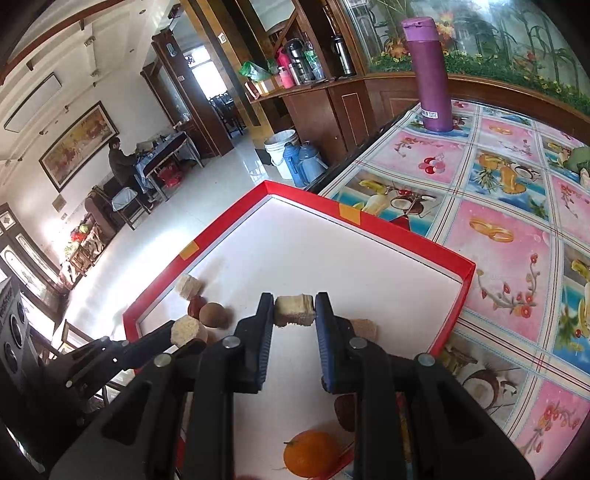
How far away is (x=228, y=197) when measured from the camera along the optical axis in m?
2.159

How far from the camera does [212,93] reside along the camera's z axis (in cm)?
353.4

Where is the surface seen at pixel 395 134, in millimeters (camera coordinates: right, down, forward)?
(179, -190, 334)

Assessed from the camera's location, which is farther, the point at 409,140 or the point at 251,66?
the point at 251,66

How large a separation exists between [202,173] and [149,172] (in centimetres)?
84.3

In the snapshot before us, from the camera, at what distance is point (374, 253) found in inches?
7.61

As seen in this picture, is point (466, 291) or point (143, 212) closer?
point (466, 291)

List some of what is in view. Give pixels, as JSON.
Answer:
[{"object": "fruit-print tablecloth", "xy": [509, 236]}]

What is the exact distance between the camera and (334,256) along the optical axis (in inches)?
8.17

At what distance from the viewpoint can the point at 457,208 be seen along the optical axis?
19.6 centimetres

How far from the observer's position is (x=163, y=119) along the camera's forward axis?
12.129 ft

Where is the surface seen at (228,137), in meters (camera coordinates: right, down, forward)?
(-1.060, -1.743, 3.360)

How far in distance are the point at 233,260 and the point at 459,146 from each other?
1.232 feet

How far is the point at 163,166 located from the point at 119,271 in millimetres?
2086

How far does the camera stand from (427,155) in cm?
27.7

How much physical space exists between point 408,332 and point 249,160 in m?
2.854

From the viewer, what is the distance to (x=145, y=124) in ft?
11.368

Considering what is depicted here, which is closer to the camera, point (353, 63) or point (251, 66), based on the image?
point (353, 63)
